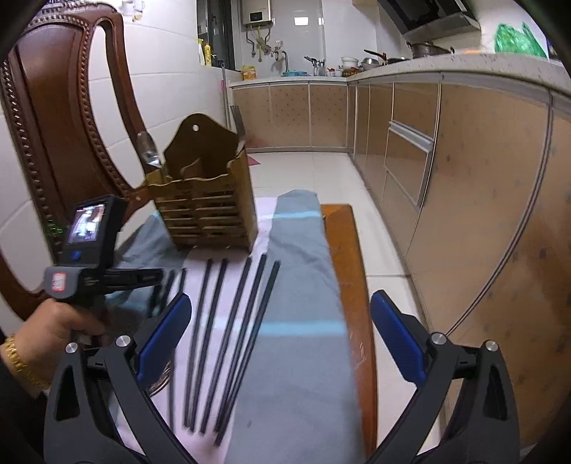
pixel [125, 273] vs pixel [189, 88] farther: pixel [189, 88]
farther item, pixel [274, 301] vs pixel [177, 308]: pixel [274, 301]
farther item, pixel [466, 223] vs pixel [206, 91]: pixel [206, 91]
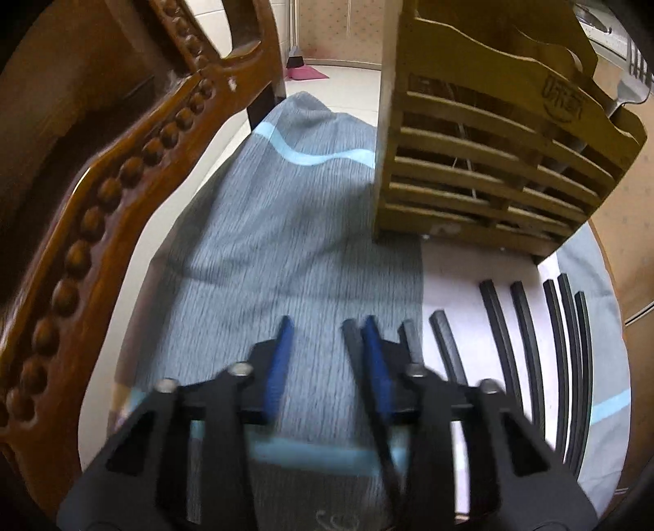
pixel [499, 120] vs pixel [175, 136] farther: pixel [175, 136]
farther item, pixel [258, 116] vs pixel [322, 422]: pixel [258, 116]
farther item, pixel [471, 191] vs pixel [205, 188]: pixel [205, 188]
